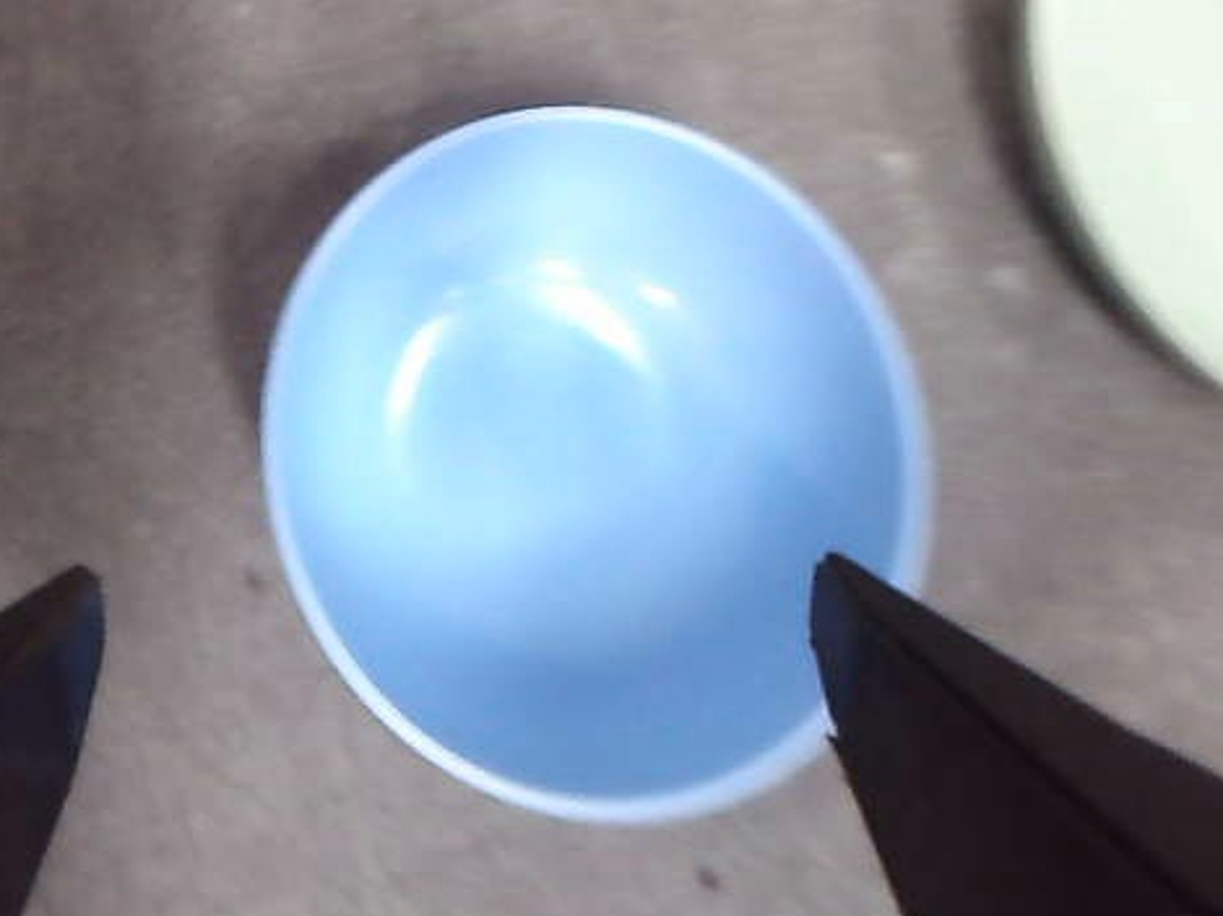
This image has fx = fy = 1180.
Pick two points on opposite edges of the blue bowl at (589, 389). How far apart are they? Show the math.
Actual size ≈ 13.7 cm
Edge pixels: (415, 744), (765, 172)
Size in the image = √((765 - 415)² + (744 - 172)²) = 671 px
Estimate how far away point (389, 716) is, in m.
0.21
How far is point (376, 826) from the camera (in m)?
0.26
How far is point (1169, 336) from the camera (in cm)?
31.6
